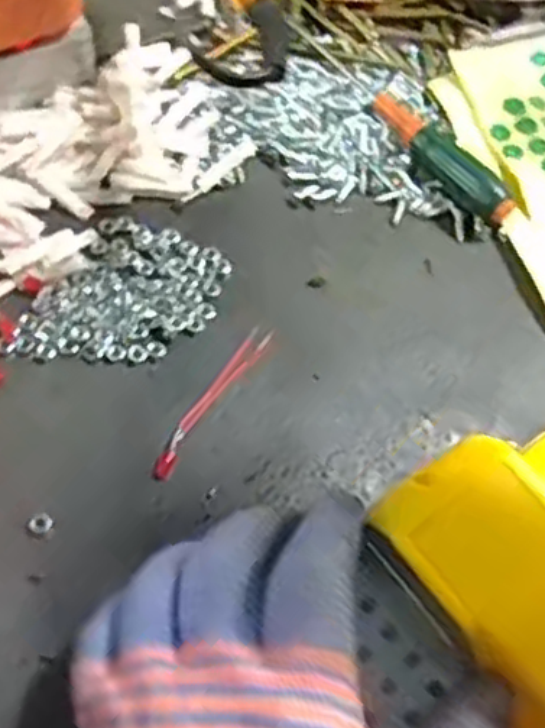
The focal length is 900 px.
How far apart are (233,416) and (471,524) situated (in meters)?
0.101

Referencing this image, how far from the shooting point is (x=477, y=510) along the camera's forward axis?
266 mm

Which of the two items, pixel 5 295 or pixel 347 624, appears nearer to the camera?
pixel 347 624

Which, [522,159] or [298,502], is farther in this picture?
[522,159]

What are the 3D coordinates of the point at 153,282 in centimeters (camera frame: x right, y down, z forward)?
(-4.7, -3.1, 35.3)

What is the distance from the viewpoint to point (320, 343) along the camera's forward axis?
35.2 cm

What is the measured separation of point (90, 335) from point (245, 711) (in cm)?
16.9

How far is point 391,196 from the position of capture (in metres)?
0.388

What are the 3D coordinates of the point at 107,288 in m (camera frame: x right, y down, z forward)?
(-0.064, -0.029, 0.348)

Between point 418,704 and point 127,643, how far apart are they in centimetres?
8.6

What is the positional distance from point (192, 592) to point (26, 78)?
23.9 cm

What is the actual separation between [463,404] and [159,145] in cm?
16.4

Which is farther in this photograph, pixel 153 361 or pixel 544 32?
pixel 544 32

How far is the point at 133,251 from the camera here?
0.360 m

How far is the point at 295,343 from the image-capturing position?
13.79 inches

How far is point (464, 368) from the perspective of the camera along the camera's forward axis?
354 mm

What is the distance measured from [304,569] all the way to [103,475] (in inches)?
3.86

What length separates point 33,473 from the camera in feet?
1.008

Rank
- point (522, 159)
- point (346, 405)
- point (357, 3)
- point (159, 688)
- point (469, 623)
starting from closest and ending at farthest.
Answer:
point (159, 688) < point (469, 623) < point (346, 405) < point (522, 159) < point (357, 3)

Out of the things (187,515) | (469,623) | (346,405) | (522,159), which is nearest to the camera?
(469,623)

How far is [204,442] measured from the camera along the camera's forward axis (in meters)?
0.323

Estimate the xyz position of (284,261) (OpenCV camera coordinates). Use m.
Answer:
(0.004, -0.041, 0.369)

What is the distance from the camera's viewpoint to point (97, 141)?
0.375 metres
